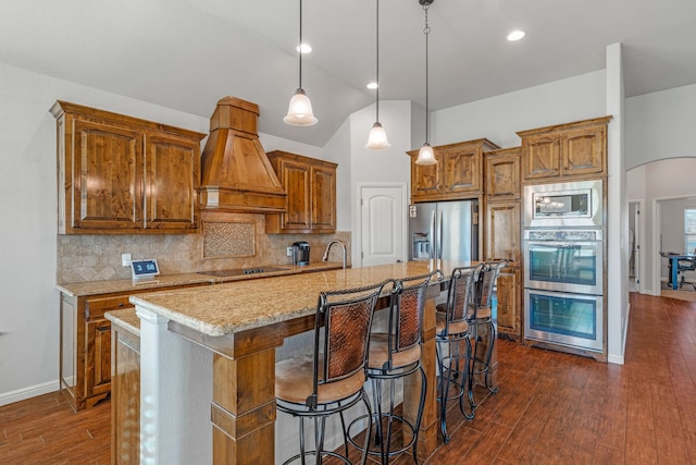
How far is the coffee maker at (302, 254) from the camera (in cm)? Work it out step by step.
Edge pixels: (301, 241), (301, 265)
True size: about 35.0 cm
Apparent size = 265 - 241 = 24 px
Focal length: about 350 px
Depth = focal length * true size / apparent size = 350 * 35.0 / 24 = 510.4 cm
